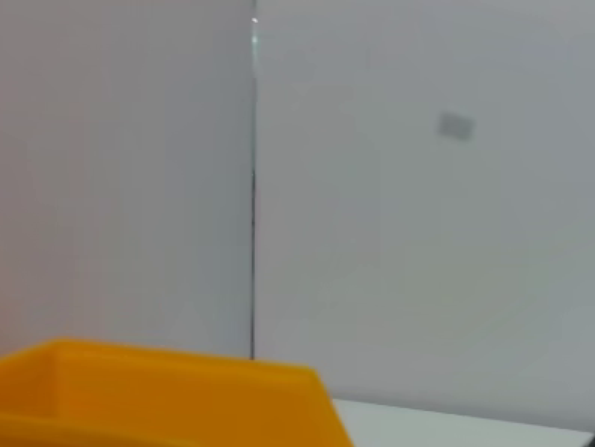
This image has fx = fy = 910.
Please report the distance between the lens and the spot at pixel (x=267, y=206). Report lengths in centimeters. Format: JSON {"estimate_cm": 89.4}
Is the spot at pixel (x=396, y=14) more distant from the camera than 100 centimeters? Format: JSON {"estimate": false}
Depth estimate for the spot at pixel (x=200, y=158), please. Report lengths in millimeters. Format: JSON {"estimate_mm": 808}
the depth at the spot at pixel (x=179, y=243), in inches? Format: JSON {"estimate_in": 30.9}
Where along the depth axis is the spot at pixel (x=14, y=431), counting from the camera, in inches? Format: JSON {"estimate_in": 17.8}
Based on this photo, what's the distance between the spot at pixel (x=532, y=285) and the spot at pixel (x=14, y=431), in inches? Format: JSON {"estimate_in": 19.5}
